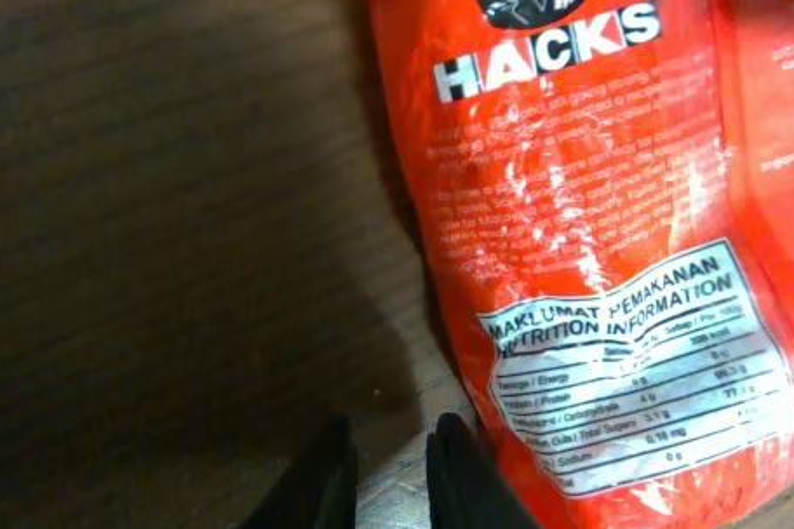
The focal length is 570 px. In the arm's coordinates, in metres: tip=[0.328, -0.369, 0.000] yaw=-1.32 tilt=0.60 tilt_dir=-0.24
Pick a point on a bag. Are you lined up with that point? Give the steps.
Bag: pixel (667, 140)
Spot straight below the gripper: (369, 432)
Offset right in the image ~ 0.036 m
Offset up in the image ~ 0.050 m
Image right, in the arm's axes = (cos(yaw), sin(yaw)) = (cos(-1.32), sin(-1.32)) = (0.248, -0.969)
Image up, in the arm's axes = (-sin(yaw), cos(yaw)) = (0.969, 0.248)
Move = offset right * image right + offset up * image up = 0.036 * (0.248, -0.969) + 0.050 * (0.969, 0.248) = (0.057, -0.022) m
Target = tip + move = (0.328, -0.369) + (0.057, -0.022) = (0.385, -0.391) m
Distance to move = sqrt(0.057**2 + (-0.022)**2) = 0.061 m
Lined up (within 0.02 m)? 0.061 >= 0.02, so no
